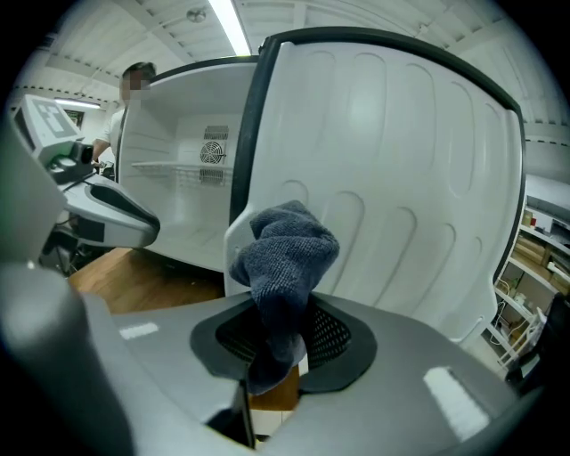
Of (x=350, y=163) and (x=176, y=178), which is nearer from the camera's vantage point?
(x=350, y=163)

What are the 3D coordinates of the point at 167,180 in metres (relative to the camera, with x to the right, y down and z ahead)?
(-0.428, -0.161, 0.376)

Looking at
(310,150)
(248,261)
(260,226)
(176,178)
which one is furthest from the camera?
(176,178)

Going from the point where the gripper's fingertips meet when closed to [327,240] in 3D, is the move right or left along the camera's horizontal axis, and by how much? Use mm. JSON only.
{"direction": "right", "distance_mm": 35}

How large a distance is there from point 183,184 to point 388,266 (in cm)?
60.4

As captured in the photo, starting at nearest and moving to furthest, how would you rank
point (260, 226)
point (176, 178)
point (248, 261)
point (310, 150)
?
point (248, 261)
point (260, 226)
point (310, 150)
point (176, 178)

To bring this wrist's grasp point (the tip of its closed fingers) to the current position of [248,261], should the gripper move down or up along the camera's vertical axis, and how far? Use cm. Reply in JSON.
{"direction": "up", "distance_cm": 2.8}

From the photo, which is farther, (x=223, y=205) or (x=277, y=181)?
(x=223, y=205)

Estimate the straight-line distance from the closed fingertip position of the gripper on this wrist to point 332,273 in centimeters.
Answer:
8.0

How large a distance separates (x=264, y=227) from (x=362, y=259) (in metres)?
0.115

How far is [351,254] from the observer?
5.60 inches

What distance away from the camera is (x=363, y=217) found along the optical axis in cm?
12.9

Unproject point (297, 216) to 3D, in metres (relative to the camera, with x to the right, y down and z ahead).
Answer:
(0.008, -0.006, 0.100)

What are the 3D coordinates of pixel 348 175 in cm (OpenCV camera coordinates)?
(6.3, -5.1, 12.5)

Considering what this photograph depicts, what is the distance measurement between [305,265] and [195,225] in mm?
486

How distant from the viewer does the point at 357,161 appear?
11.9 centimetres

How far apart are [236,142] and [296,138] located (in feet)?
1.090

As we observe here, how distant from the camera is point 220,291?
0.268m

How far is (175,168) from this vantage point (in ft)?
1.270

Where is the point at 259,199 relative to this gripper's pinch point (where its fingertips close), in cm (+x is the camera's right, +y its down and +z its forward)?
(-2.4, -8.3, 4.4)

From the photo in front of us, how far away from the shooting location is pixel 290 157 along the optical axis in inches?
5.59

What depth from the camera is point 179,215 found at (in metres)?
0.441

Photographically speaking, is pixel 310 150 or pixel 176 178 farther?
pixel 176 178

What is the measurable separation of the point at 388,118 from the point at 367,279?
179mm

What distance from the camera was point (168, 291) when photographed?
22.4 cm

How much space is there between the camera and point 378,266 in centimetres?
13.3

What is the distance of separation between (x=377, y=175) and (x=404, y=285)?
134 mm
